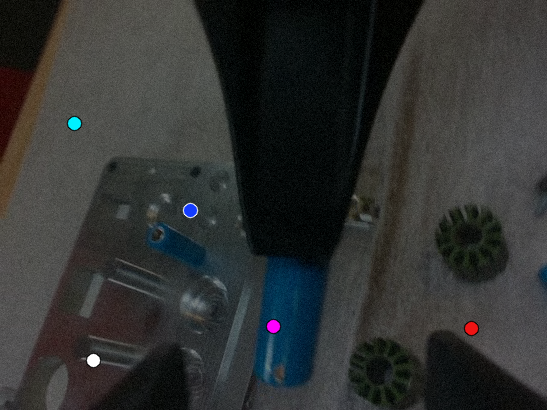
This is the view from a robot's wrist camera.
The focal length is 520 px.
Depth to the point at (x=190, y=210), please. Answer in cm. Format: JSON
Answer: {"result_cm": 40.3}
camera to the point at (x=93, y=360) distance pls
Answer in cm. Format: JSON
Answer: {"result_cm": 34.9}
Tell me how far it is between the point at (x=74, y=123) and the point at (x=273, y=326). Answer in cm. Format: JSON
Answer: {"result_cm": 52.8}
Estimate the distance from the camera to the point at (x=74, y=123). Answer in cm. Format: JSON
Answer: {"result_cm": 59.4}
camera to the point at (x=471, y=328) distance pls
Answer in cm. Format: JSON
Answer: {"result_cm": 33.5}
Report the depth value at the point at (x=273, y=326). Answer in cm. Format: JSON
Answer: {"result_cm": 14.1}
